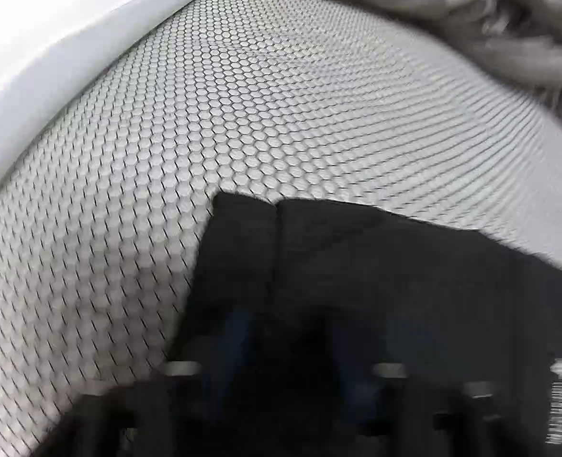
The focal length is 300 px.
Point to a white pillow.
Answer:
[31,47]

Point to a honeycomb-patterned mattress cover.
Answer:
[295,105]

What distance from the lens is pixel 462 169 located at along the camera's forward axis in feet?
0.744

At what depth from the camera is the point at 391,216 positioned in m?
0.181

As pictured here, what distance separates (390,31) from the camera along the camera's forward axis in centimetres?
34.4

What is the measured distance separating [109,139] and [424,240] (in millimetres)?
230

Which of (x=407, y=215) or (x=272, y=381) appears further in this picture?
(x=407, y=215)

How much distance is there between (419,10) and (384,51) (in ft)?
0.477

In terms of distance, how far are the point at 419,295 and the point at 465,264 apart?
1.91 inches

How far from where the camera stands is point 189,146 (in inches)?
7.43

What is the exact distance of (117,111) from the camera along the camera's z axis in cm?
19.6

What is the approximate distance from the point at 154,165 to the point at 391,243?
0.518 ft

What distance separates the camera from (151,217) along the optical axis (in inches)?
6.36

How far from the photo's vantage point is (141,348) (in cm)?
12.8

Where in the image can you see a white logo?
[560, 397]

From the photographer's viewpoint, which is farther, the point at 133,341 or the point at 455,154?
the point at 455,154

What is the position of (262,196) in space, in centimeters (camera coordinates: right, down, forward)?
(-1.1, -1.9, 17.9)

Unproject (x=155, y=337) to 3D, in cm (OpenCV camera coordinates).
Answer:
(-6.3, 5.4, 13.2)

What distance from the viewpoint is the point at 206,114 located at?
205 mm
